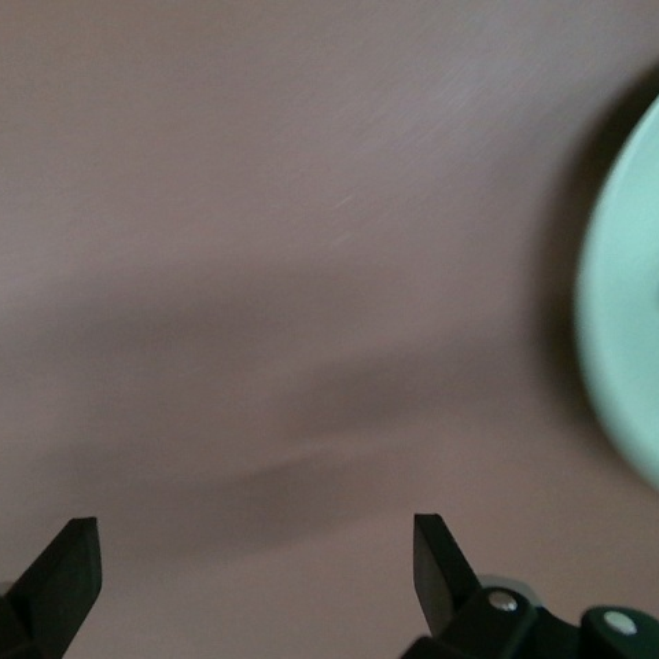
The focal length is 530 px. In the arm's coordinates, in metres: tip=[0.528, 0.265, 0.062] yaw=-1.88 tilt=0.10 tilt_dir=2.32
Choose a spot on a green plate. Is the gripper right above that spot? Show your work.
Green plate: at (652, 350)
Spot straight below the gripper: (272, 440)
Offset right in the image ~ 0.152 m
Offset up in the image ~ 0.041 m
Image right, in the arm's axes = (cos(yaw), sin(yaw)) = (cos(-1.88), sin(-1.88)) = (-0.304, -0.953)
Image up, in the arm's axes = (-sin(yaw), cos(yaw)) = (0.953, -0.304)
Move = offset right * image right + offset up * image up = 0.152 * (-0.304, -0.953) + 0.041 * (0.953, -0.304) = (-0.007, -0.157) m
Target = tip + move = (0.528, 0.265) + (-0.007, -0.157) = (0.521, 0.108) m
Distance to move = sqrt((-0.007)**2 + (-0.157)**2) = 0.157 m
Lined up (within 0.02 m)? 0.157 >= 0.02, so no
